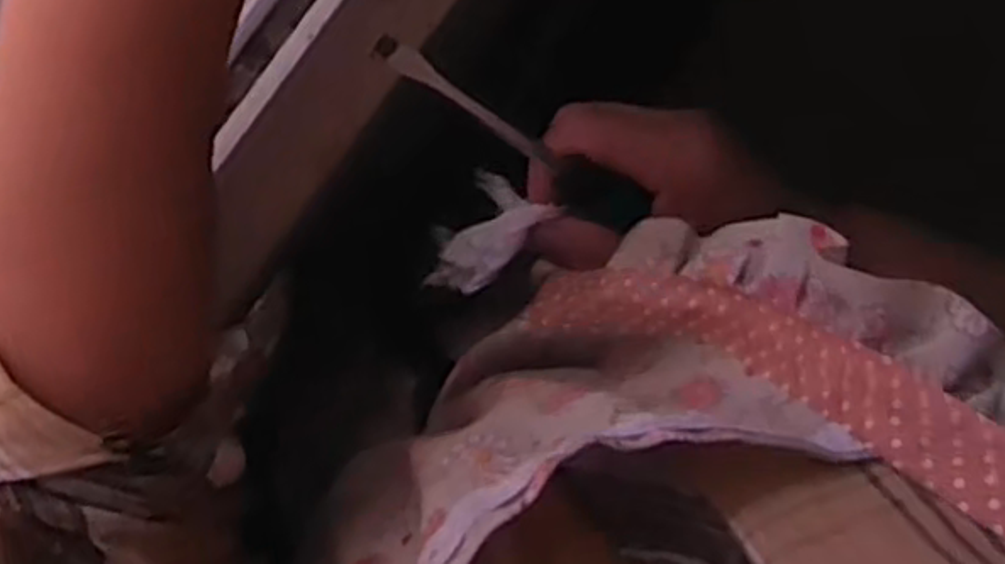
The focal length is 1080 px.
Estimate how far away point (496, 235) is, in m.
0.43
